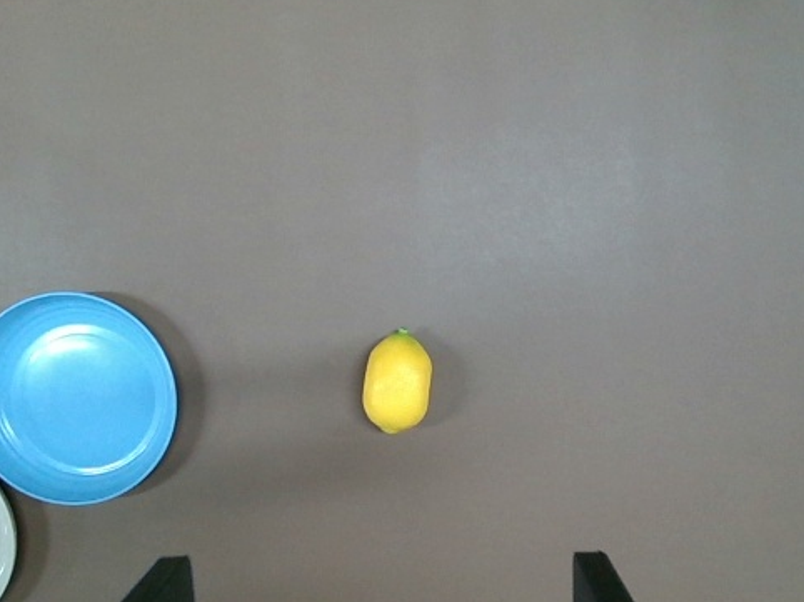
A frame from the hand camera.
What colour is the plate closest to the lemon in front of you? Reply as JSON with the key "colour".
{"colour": "blue"}
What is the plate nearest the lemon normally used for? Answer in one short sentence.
It is normally used for serving and eating food.
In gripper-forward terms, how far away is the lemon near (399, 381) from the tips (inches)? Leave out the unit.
15.1
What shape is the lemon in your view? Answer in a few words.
A rounded oval
